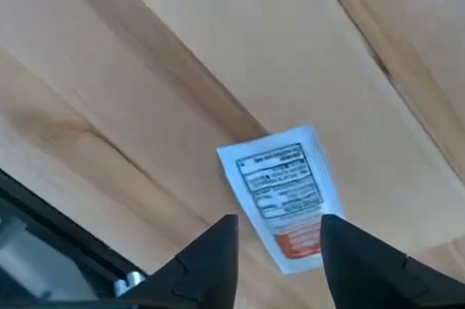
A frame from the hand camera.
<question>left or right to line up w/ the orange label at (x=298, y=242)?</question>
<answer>Horizontally, the orange label at (x=298, y=242) is offset from the gripper to the right.</answer>
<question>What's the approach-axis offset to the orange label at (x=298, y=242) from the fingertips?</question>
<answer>Along the tool axis, the orange label at (x=298, y=242) sits beyond the tool tip by 4.4 centimeters.</answer>
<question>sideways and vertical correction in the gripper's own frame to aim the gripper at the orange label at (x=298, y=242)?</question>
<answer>To center the orange label at (x=298, y=242) on the tool axis, the gripper moves 1.1 centimeters to the right and 3.5 centimeters down.</answer>
